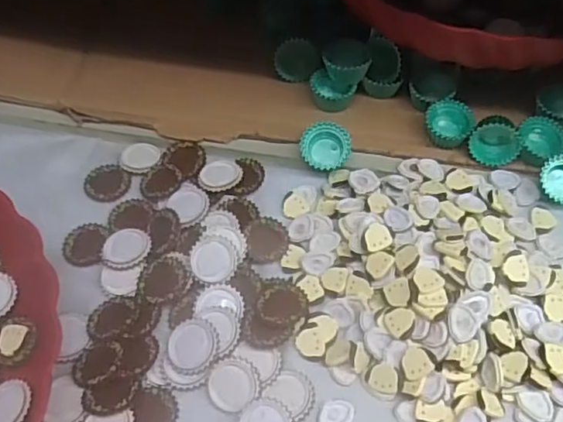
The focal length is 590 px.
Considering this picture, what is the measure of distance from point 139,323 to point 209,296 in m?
0.040

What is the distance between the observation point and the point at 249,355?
0.316 meters

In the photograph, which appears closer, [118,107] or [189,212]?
[189,212]

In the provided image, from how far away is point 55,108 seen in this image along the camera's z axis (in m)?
0.416

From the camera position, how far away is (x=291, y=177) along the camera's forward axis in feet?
1.273

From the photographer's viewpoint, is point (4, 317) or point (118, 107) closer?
point (4, 317)

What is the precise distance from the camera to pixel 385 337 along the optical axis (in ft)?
1.028

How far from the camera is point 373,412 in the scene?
0.305 m

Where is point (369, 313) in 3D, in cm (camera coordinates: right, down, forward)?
(4.8, 5.6, 32.6)

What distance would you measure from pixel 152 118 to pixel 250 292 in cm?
15.1

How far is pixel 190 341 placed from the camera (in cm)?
31.7

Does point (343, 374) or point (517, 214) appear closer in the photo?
point (343, 374)

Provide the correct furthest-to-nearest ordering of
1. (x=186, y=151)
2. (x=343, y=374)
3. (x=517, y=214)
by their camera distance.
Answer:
(x=186, y=151)
(x=517, y=214)
(x=343, y=374)

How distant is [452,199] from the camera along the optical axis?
36.5cm

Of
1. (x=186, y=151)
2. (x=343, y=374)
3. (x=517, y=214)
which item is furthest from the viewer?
(x=186, y=151)

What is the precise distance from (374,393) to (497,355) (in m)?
0.068

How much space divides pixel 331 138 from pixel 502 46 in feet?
0.388

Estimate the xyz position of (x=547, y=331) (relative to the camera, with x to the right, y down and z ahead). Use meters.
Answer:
(0.143, 0.065, 0.310)

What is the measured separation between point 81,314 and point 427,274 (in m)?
0.193

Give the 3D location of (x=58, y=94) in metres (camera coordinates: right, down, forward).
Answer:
(-0.154, -0.081, 0.424)

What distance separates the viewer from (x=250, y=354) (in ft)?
1.036

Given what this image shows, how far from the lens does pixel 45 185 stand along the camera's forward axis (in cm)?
39.2

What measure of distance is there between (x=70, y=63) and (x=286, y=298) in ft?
0.823
